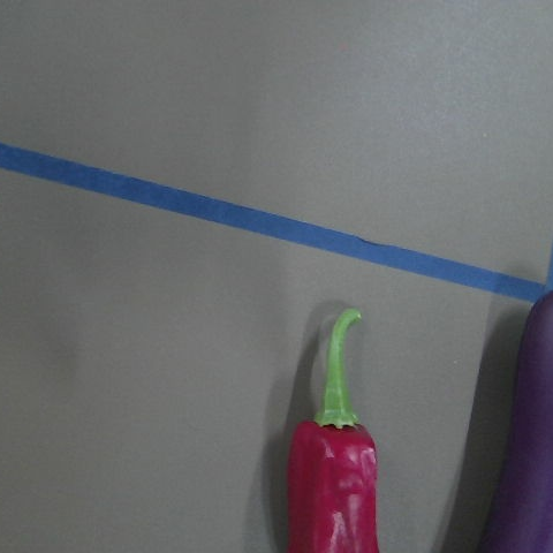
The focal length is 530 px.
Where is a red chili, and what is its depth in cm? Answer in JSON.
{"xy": [331, 480], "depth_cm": 21.1}
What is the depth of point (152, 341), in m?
0.23
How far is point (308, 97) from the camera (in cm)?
24.6
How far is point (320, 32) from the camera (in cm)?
24.7
